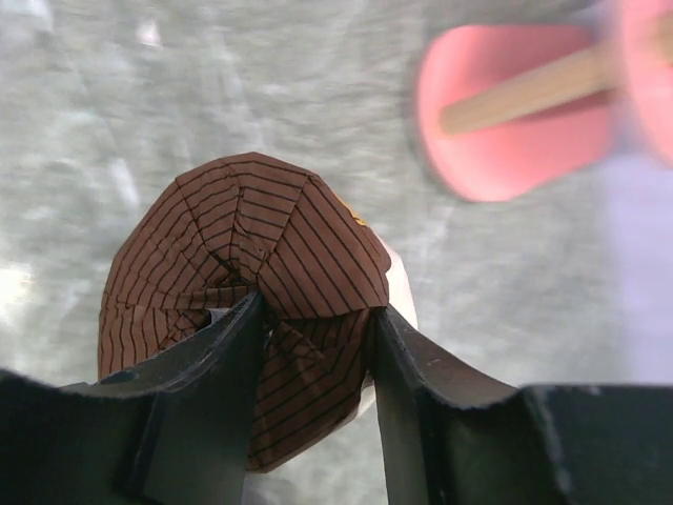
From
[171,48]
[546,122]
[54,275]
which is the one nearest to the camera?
[54,275]

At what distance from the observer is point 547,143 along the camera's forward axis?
1.608ft

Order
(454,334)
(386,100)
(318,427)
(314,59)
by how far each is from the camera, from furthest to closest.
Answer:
(454,334) > (386,100) > (314,59) > (318,427)

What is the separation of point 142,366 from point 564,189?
61.1 centimetres

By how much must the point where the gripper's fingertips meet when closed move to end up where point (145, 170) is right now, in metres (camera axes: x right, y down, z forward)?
(-0.117, -0.072, 0.117)

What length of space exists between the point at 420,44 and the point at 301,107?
0.165m

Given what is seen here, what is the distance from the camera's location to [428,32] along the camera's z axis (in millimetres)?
418

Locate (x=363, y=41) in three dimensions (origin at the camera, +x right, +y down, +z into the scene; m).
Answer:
(0.026, -0.193, 0.370)

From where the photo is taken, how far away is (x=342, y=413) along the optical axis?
13.1 cm

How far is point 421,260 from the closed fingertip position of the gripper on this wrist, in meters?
0.272

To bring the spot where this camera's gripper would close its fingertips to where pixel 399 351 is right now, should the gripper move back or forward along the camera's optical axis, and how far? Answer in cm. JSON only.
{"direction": "back", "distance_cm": 5.8}

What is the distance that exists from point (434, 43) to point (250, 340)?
37.3 centimetres

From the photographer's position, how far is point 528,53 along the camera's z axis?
470mm

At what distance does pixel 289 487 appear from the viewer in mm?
320

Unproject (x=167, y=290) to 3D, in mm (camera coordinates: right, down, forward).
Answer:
(-58, 12, 142)

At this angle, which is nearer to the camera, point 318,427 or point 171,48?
point 318,427

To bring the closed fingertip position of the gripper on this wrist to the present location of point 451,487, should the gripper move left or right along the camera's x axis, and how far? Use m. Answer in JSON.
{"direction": "right", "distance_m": 0.022}

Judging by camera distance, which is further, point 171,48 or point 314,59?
point 314,59

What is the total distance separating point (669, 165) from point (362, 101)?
23.7cm

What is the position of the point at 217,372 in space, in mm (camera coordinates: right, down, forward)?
(-25, 25, 88)

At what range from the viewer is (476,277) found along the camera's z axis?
454 millimetres

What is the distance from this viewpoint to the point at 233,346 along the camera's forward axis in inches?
3.99

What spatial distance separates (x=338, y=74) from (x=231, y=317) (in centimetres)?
29.4

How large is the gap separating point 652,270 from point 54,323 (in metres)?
0.766

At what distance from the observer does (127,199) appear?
26.0 centimetres

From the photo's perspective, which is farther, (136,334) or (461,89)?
(461,89)

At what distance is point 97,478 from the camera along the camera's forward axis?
5.1 centimetres
